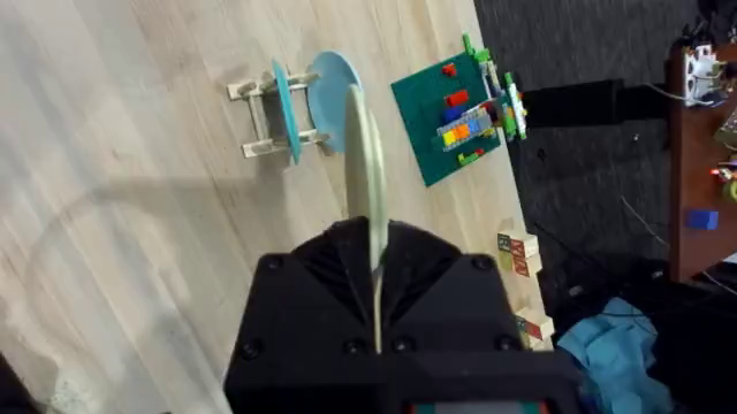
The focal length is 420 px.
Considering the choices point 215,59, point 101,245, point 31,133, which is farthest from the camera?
point 215,59

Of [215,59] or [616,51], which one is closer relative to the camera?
[215,59]

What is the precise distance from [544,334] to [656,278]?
204.7 centimetres

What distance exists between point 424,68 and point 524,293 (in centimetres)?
44.0

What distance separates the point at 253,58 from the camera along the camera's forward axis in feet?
1.612

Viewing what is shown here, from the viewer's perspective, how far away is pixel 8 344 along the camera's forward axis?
0.413 meters

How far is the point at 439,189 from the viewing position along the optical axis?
642 mm

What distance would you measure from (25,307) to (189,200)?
18.3cm

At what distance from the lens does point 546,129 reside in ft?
6.568

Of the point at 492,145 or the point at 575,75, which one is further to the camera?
the point at 575,75

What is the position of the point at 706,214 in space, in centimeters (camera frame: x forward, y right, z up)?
(116.5, 92.2, -3.7)

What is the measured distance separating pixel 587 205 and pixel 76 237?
228.3cm

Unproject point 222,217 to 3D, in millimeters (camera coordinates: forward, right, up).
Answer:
(496, -177, -20)

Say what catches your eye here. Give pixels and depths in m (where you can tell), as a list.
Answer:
- tabletop (127,219): 0.449 m
- blue plate (328,102): 0.479 m
- pale cream-green plate (367,189)
- dish rack (274,113)
- green board (424,113): 0.610 m

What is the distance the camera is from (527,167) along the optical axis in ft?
6.461

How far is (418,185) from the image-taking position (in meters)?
0.623

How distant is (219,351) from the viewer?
512 mm

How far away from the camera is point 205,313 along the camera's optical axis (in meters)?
0.499
